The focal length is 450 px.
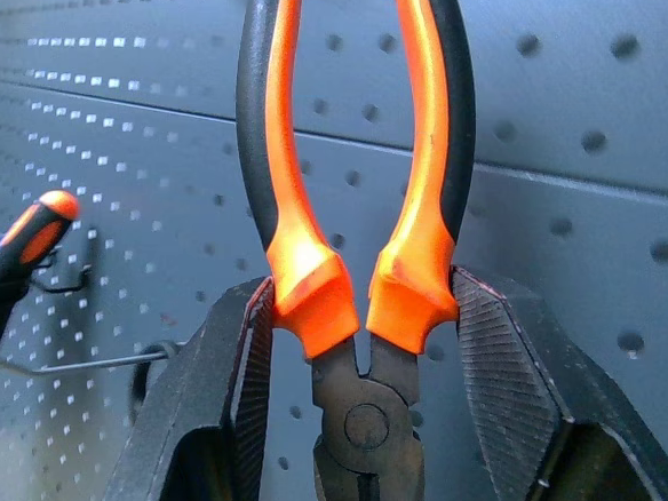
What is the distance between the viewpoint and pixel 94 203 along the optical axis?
29.6 cm

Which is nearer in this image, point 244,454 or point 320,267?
point 244,454

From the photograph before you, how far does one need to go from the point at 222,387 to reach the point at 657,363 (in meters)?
0.118

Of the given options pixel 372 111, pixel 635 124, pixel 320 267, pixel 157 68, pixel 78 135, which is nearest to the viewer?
pixel 320 267

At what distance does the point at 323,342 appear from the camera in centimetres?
9.2

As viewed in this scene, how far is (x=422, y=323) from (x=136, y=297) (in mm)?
217

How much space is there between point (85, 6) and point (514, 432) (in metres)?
0.369

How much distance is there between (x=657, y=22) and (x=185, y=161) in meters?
0.200

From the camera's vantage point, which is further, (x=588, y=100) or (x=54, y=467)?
(x=54, y=467)

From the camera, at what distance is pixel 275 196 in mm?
94

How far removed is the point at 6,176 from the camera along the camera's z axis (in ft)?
1.359

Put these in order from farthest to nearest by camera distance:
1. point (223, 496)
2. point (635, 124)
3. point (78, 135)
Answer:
1. point (78, 135)
2. point (635, 124)
3. point (223, 496)

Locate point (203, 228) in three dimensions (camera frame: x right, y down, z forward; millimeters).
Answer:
(-66, -11, 226)

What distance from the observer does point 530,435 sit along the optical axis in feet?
0.219

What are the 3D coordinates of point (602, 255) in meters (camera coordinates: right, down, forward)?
(0.075, 0.001, 0.128)

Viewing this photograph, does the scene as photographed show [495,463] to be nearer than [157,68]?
Yes

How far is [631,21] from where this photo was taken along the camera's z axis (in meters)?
0.122

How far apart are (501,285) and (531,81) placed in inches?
3.23

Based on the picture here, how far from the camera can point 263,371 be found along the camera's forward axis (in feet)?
0.276

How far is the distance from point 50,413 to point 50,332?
0.204 feet

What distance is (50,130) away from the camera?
0.345 m

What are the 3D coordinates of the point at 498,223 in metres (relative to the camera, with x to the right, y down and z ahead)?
(0.052, -0.009, 0.143)

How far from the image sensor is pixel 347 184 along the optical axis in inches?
6.80
